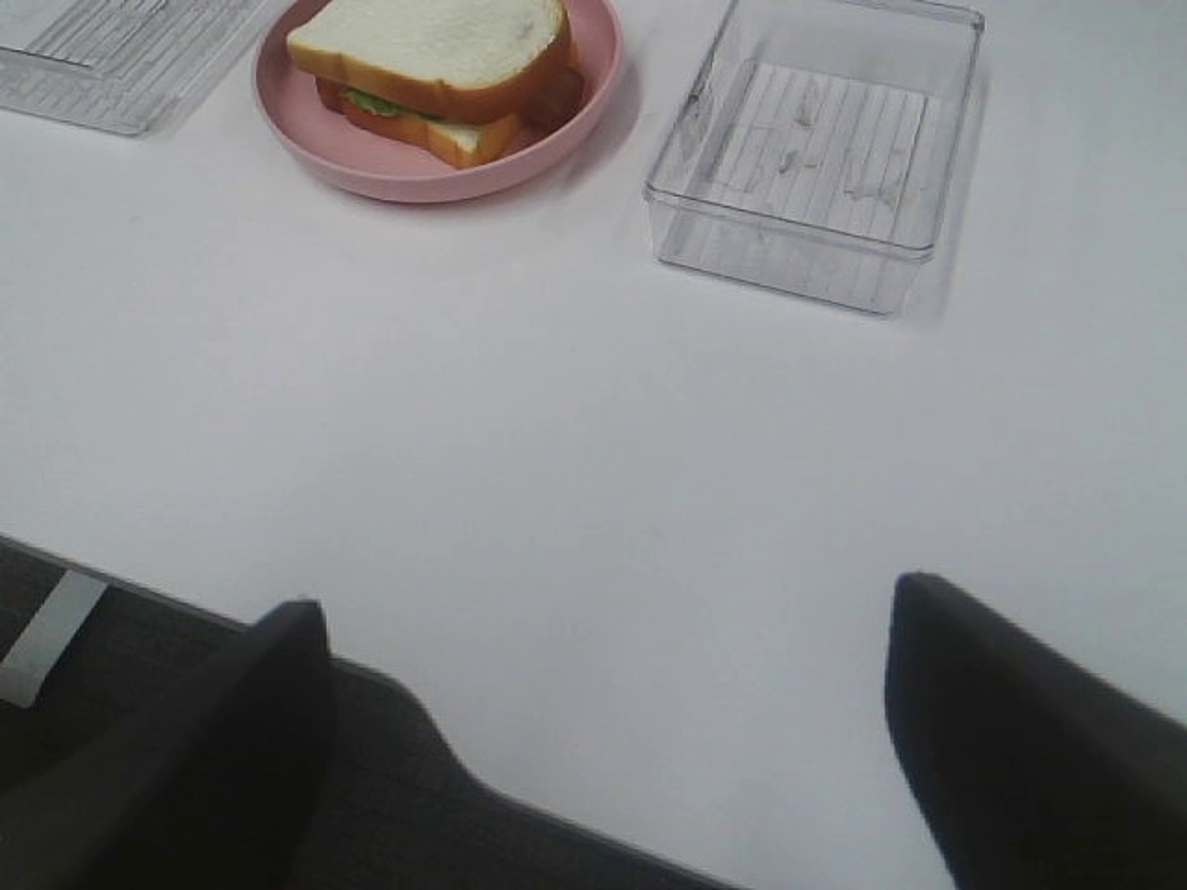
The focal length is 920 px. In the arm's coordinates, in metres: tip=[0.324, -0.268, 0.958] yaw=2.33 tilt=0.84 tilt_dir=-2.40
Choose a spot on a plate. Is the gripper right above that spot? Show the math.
Plate: pixel (360, 162)
Spot straight below the gripper: (561, 804)
Offset right in the image ≈ -0.113 m
Offset up in the image ≈ 0.324 m
Image right, in the arm's axes = (cos(yaw), sin(yaw)) = (cos(2.33), sin(2.33)) = (-0.688, 0.725)
Image up, in the arm's axes = (-sin(yaw), cos(yaw)) = (-0.725, -0.688)
Move = offset right × image right + offset up × image up = -0.113 × (-0.688, 0.725) + 0.324 × (-0.725, -0.688) = (-0.157, -0.305) m
Target = tip + move = (0.324, -0.268) + (-0.157, -0.305) = (0.167, -0.573) m
Distance to move = √((-0.157)² + (-0.305)²) = 0.343 m
Lined up (within 0.02 m)? 0.343 ≥ 0.02, so no
